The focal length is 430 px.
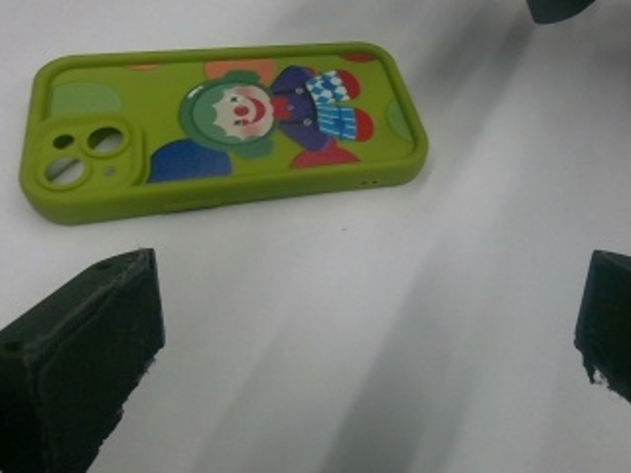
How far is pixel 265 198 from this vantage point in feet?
0.55

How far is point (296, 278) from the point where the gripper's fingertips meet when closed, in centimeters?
4.4

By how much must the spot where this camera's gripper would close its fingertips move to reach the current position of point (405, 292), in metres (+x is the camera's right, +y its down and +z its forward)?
(0.018, 0.013, 0.039)

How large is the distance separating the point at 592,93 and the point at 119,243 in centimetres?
23.5

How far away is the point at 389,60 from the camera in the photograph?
19.7cm

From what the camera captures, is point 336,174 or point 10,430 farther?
point 336,174

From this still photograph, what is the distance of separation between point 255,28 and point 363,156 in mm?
101

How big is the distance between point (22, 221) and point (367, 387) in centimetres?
13.2

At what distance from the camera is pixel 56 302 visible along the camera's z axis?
6.7 cm

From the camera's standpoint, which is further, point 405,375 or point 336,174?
point 336,174

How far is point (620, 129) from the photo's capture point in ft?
0.67

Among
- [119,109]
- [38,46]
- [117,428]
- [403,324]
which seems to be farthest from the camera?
[38,46]

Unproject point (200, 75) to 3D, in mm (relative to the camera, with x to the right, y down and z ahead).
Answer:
(-48, -68, 182)

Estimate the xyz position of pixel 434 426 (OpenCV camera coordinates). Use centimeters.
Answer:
(3.7, 5.9, 13.1)

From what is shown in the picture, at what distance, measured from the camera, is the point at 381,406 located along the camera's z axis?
13.3cm

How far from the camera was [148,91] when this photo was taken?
0.573ft

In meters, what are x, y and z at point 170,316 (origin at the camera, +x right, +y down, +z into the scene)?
(-0.047, 0.026, 0.141)

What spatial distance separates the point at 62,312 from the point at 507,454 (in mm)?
129

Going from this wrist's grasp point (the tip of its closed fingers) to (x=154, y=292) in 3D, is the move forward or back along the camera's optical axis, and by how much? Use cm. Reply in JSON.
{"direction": "back", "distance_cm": 2.9}

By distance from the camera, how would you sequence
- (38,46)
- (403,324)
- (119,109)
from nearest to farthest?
(403,324)
(119,109)
(38,46)

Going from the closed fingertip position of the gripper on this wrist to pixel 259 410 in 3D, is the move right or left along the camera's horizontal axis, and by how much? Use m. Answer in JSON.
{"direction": "left", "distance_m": 0.031}

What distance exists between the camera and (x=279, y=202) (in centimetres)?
16.7

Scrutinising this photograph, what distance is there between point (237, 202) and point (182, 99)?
0.162ft

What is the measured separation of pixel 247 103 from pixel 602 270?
142 mm

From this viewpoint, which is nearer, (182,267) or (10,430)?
(10,430)

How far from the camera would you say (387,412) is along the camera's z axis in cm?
13.2

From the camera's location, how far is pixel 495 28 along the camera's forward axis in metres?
0.23
